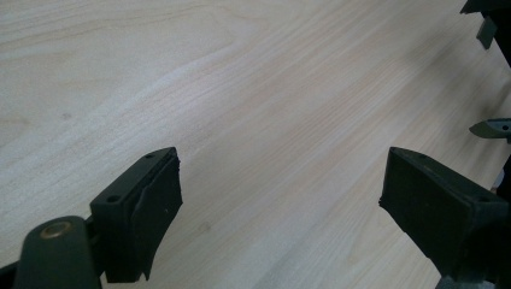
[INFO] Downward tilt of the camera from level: 64°
